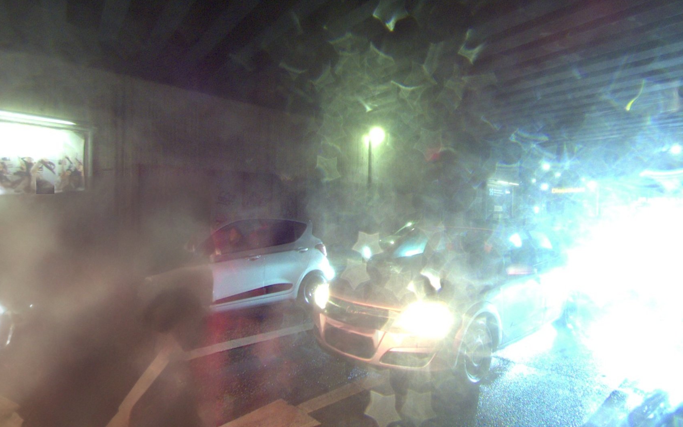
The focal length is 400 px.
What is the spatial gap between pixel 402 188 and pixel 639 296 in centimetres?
1116

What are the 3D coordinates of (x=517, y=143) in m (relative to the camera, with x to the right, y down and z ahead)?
(9.85, -3.76, 22.94)

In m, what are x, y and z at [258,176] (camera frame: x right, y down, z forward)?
(-2.69, -1.14, 12.90)

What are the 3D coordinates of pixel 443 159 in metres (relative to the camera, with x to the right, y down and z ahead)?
(5.24, -2.69, 20.80)

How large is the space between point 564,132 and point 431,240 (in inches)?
669

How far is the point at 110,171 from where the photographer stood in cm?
979

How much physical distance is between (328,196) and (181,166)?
572cm

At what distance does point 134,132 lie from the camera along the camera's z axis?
10.2 m

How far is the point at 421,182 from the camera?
19442 millimetres

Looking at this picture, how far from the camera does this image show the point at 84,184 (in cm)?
927

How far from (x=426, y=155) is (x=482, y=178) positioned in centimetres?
585

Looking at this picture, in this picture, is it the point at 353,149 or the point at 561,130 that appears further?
the point at 561,130

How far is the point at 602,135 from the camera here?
19.8 meters

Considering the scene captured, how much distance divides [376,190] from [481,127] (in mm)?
5609

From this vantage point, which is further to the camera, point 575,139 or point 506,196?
point 506,196

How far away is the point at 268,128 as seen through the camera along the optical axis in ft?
43.1

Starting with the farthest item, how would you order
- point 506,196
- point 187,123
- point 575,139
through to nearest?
point 506,196 > point 575,139 > point 187,123

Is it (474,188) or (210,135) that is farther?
(474,188)

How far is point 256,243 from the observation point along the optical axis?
5.75 m

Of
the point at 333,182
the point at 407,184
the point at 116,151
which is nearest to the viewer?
the point at 116,151

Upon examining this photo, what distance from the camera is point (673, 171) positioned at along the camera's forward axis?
62570 mm

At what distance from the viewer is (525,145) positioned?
2344 cm

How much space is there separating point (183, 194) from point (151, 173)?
104cm
